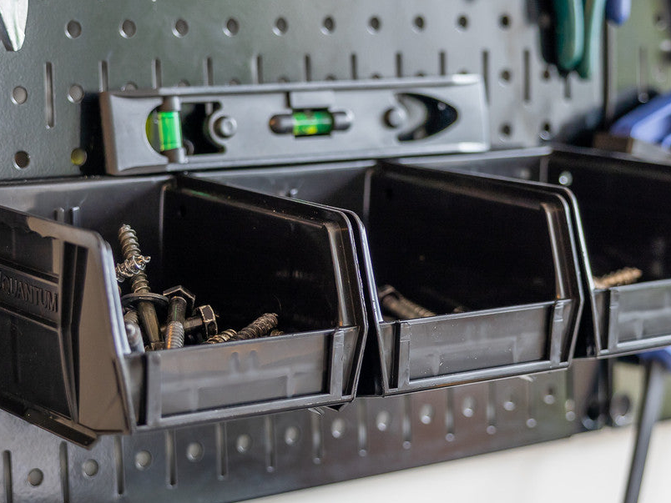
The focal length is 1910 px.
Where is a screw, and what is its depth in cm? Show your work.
Position in the image: (139, 284)
Edges: (124, 223), (154, 347)
Span in pixels = sqrt((154 - 124)^2 + (347 - 223)^2) = 128 px
Actual span ≈ 5.4 cm
Distance from the camera = focal length * actual span / span in pixels = 1910 * 5.4 / 128 = 80.6 cm
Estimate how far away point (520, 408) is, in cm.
100.4
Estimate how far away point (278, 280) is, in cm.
79.3
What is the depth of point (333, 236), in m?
0.76
